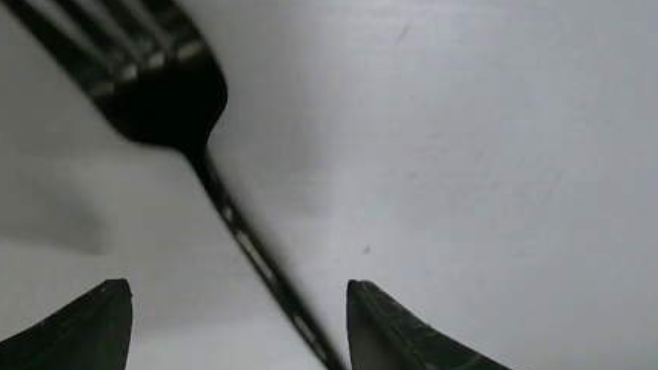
Measured against the claw, the black fork lies left.
The fingertips would draw even with the black fork after a forward move of 1.6 centimeters.
The Euclidean distance from the gripper fingertips to the silver fork handle is 2.0 centimeters.
